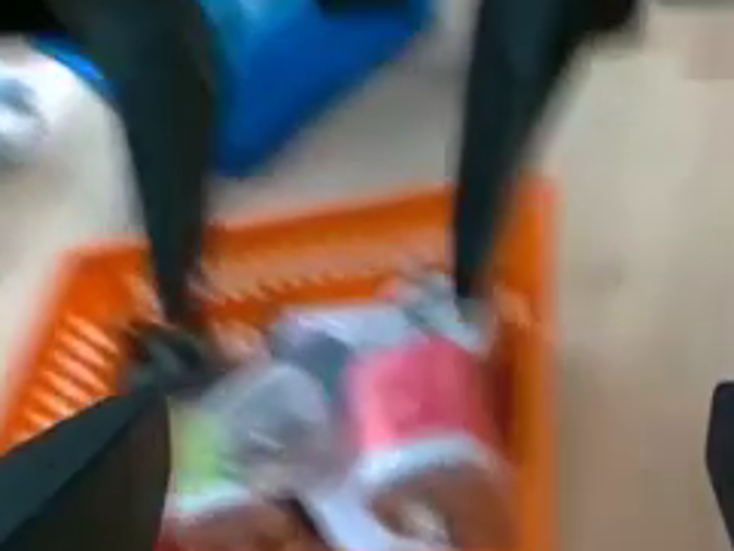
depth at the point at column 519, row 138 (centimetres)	15
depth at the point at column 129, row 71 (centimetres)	16
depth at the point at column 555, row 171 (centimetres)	34
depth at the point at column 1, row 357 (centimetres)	38
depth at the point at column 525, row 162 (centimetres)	16
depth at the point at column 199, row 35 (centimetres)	19
